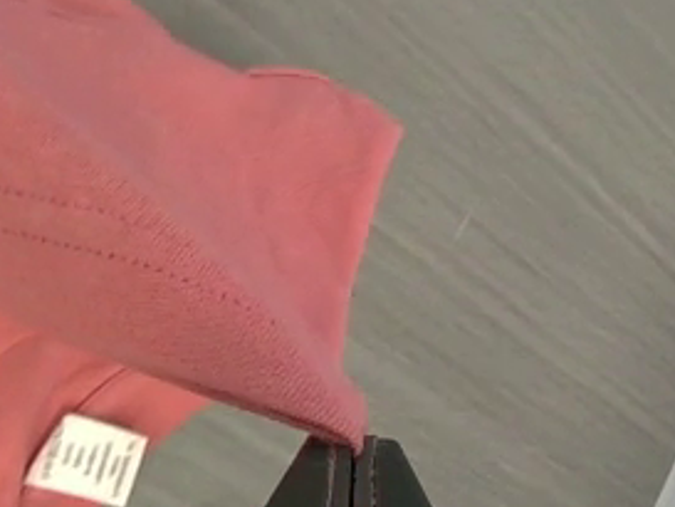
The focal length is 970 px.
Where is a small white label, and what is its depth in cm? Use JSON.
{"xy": [90, 458], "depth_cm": 32.6}
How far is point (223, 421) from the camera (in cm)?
35.9
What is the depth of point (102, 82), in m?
0.30
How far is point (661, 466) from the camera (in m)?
0.48
